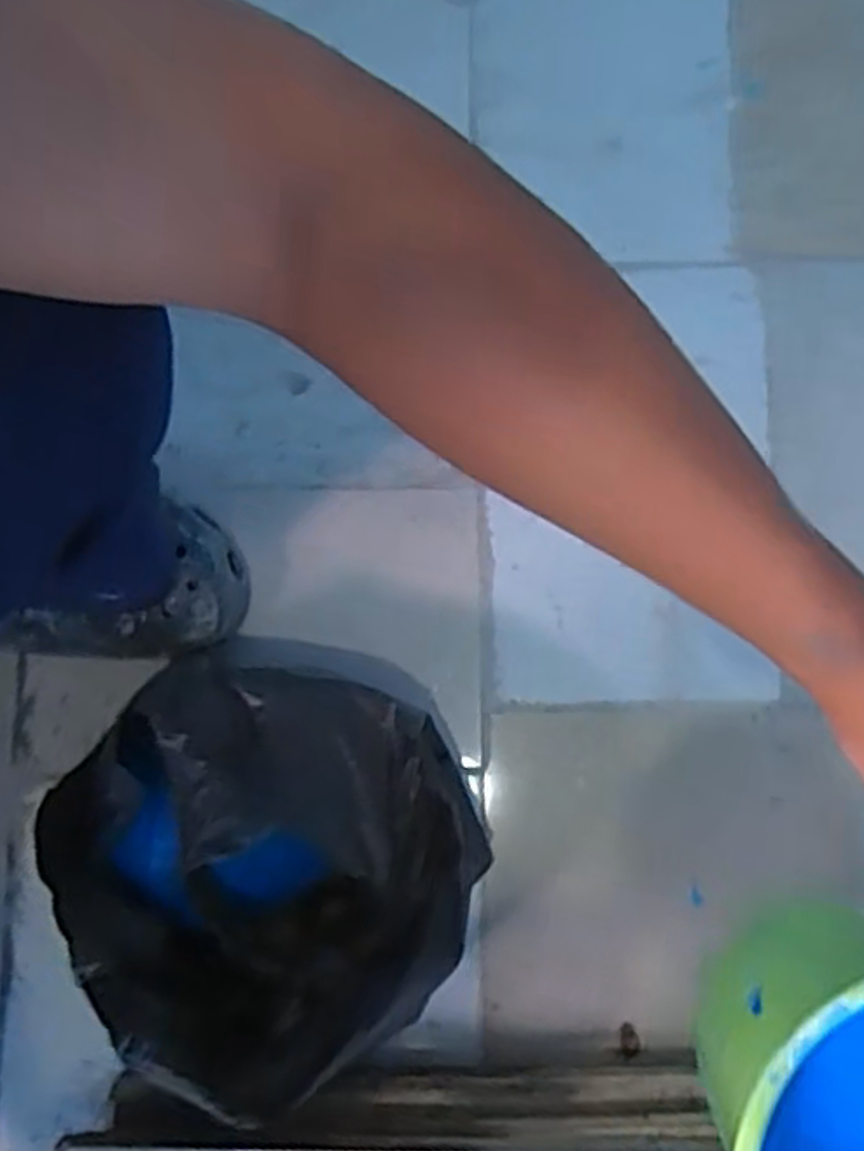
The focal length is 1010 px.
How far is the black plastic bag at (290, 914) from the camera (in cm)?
56.1
